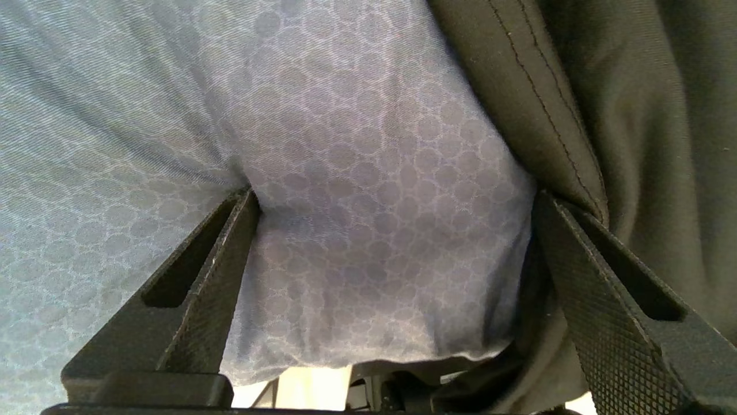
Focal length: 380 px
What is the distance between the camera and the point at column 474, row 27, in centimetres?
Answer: 10.3 cm.
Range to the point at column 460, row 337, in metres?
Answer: 0.096 m.
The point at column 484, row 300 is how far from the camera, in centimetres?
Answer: 9.7 cm.
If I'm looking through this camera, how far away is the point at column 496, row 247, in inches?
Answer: 3.6 in.
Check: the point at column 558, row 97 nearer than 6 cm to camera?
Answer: No.
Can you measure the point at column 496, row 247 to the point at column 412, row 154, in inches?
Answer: 1.5 in.
